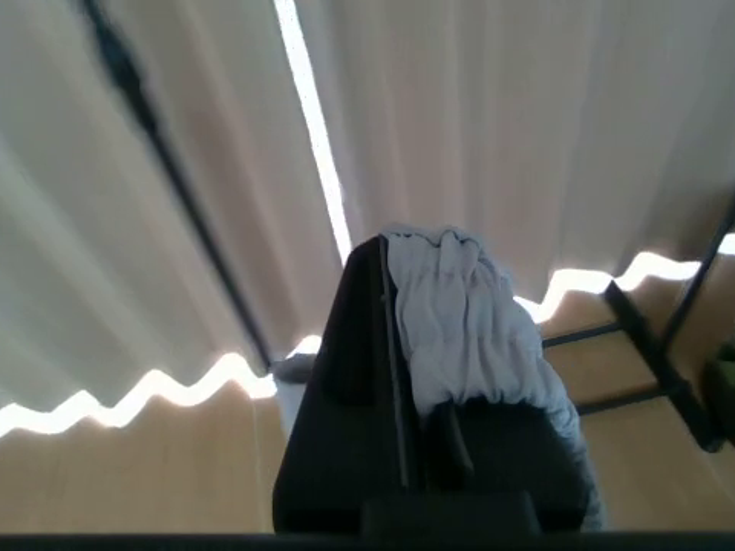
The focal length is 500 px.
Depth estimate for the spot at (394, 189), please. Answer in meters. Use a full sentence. Relative to the camera, the spot at (394, 189) sits at a depth of 0.842 m.
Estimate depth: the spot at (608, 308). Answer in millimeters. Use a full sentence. Seen from the camera, the spot at (608, 308) lies at a depth of 1121 mm.
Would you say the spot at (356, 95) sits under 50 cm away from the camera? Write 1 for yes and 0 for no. 0
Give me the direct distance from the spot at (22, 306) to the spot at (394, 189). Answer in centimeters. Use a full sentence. The straight-line distance between the spot at (22, 306) and the spot at (394, 189) is 69.5 cm.
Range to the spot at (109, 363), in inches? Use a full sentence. From where the picture was taken, the spot at (109, 363) is about 41.7 in away.
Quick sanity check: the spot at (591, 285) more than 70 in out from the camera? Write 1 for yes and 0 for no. 0
